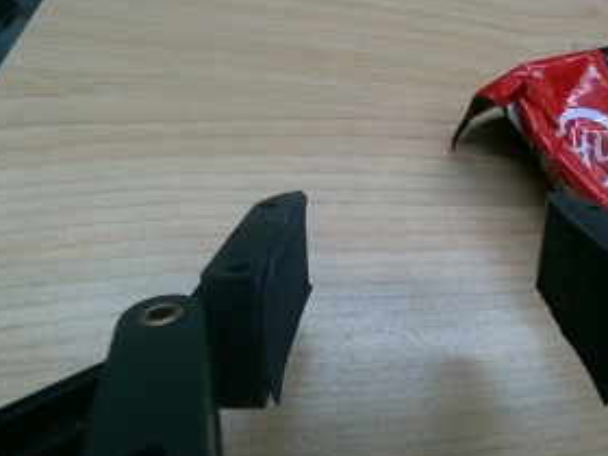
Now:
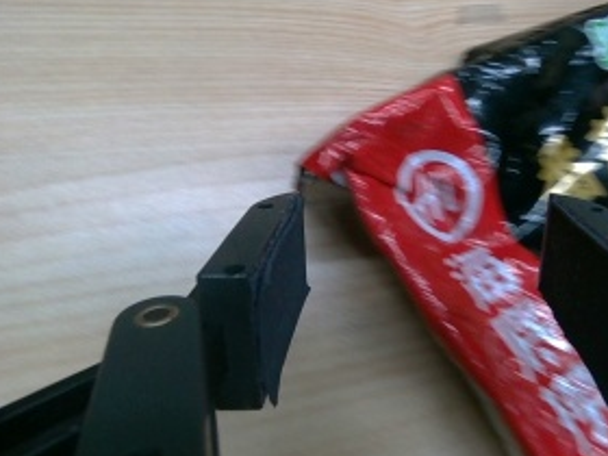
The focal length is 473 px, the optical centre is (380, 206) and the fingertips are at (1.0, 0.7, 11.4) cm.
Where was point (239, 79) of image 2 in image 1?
[396, 69]
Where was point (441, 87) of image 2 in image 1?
[591, 58]
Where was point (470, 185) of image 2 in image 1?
out of view
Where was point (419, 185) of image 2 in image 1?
[576, 132]
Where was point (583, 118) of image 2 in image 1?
out of view
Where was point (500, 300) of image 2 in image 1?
out of view
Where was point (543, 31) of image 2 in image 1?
out of view
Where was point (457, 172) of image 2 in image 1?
[607, 130]
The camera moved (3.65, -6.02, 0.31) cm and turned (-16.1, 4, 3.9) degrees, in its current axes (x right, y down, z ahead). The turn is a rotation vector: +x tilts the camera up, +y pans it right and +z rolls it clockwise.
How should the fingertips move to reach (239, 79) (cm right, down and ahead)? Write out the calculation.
Match in image 1: (396, 69)
Lens distortion: small
Corrected for the turn = (396, 69) rotated by (16.1, -4, -3.9) degrees = (347, -92)
Disparity in y = -92 − 79 = -171 px
Pixels from centre = -92 − 206 = -298 px
Depth = (focal length × move down − pixels from centre × move ahead) ÷ disparity = (473 × (-6.02) − (-298) × 0.31) ÷ (-171) = (-2847.46 − (-92.38)) ÷ (-171) = -2755.08 ÷ (-171) = 16.1 cm
Right of the camera = (x − centre x) × depth ÷ focal length = (239 − 380) × 16.1 ÷ 473 = -4.8 cm
Down from the camera = (y − centre y) × depth ÷ focal length = (79 − 206) × 16.1 ÷ 473 = -4.3 cm
From the fingertips = (right, down, depth) − fingertips = (-4.8, -4.3, 16.1) − (1.0, 0.7, 11.4) = (-5.8, -5.0, 4.7) cm
Between the fingers? no
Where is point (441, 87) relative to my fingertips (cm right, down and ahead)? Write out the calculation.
Match in image 1: (591, 58)
Lens distortion: small
Corrected for the turn = (591, 58) rotated by (16.1, -4, -3.9) degrees = (563, -115)
Disparity in y = -115 − 87 = -202 px
Pixels from centre = -115 − 206 = -321 px
Depth = (focal length × move down − pixels from centre × move ahead) ÷ disparity = (473 × (-6.02) − (-321) × 0.31) ÷ (-202) = (-2847.46 − (-99.51)) ÷ (-202) = -2747.95 ÷ (-202) = 13.6 cm
Right of the camera = (x − centre x) × depth ÷ focal length = (441 − 380) × 13.6 ÷ 473 = 1.8 cm
Down from the camera = (y − centre y) × depth ÷ focal length = (87 − 206) × 13.6 ÷ 473 = -3.4 cm
From the fingertips = (right, down, depth) − fingertips = (1.8, -3.4, 13.6) − (1.0, 0.7, 11.4) = (0.8, -4.1, 2.2) cm
Between the fingers? no
